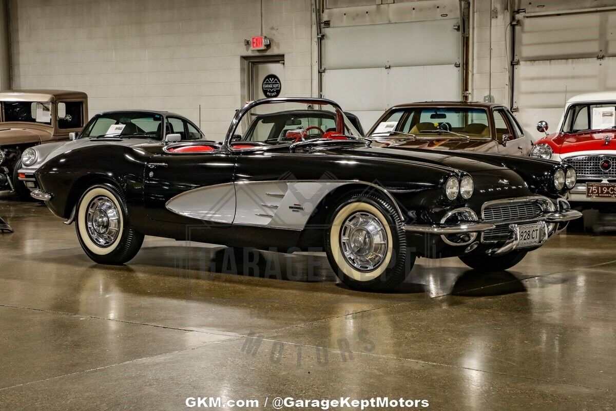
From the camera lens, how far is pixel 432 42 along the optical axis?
1576cm

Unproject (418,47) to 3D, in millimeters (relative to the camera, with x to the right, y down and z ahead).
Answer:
(2179, -3134, 15938)

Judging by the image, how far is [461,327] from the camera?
4484 mm

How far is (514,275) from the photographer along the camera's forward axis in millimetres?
6207

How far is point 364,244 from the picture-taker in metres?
5.43

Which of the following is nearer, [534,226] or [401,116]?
[534,226]

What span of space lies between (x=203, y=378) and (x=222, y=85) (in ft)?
49.2

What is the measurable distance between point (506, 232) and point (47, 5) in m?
17.6

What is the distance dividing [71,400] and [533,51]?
13213mm

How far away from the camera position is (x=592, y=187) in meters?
8.94

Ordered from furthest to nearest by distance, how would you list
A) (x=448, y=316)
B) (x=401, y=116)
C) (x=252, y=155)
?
(x=401, y=116) > (x=252, y=155) > (x=448, y=316)

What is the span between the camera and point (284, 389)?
3369 millimetres

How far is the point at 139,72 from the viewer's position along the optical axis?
1909cm

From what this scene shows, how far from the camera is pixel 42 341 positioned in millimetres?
4215

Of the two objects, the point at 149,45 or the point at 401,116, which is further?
the point at 149,45

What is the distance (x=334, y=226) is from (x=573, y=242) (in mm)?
3594

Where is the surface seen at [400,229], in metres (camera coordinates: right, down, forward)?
(0.60, 0.16, 5.24)

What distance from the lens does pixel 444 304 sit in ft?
16.8

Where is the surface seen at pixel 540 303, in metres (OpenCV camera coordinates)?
(1.49, 0.63, 5.14)

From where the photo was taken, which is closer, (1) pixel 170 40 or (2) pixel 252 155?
(2) pixel 252 155

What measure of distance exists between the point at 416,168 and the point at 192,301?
1.71 metres

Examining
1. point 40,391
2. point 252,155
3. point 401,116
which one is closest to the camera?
point 40,391

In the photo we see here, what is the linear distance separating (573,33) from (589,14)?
407mm
